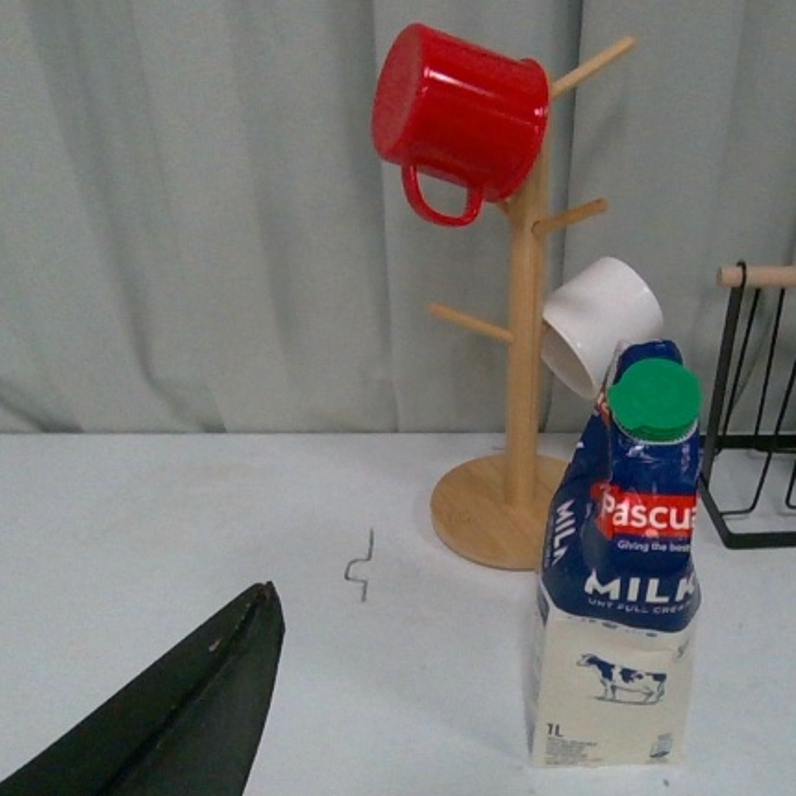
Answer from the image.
When the green cap at x=654, y=400 is pulled away from the cup, which side of the green cap at x=654, y=400 goes last, right or left? Format: JSON

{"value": "left"}

Rotating the image by a half turn, which half holds the green cap at x=654, y=400, right or left? Format: JSON

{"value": "left"}

